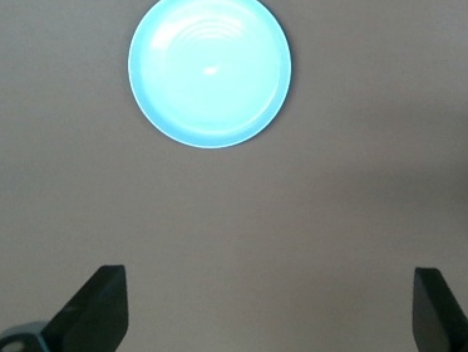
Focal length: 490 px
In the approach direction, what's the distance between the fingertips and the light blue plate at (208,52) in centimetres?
41.0cm
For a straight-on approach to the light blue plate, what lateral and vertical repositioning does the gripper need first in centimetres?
left: 9.6cm, up: 9.5cm
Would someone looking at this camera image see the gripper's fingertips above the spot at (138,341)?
yes
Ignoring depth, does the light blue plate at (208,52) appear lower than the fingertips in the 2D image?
no
